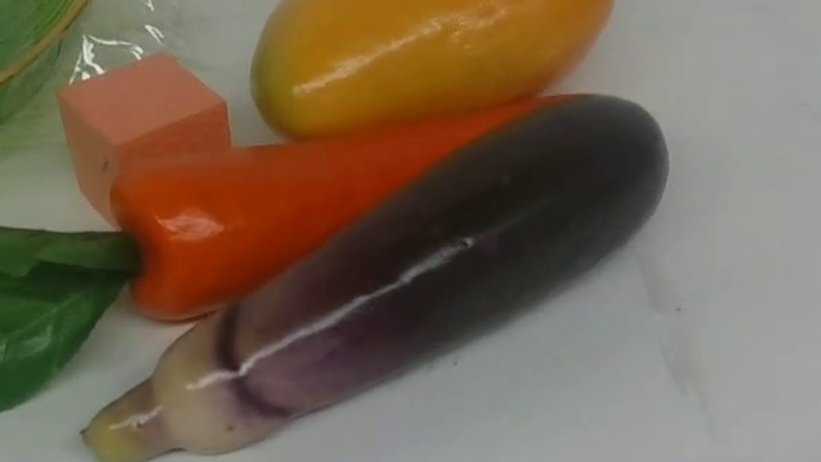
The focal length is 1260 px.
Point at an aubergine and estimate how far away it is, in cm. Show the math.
Pixel: (512, 217)
Endpoints: (340, 232), (419, 362)
Span in pixels = sqrt((419 - 340)^2 + (362 - 232)^2) = 152 px
Actual span ≈ 3.6 cm
Depth = focal length * actual span / span in pixels = 1260 * 3.6 / 152 = 29.8 cm
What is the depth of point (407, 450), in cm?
29.1
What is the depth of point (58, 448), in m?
0.299
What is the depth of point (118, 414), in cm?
28.8
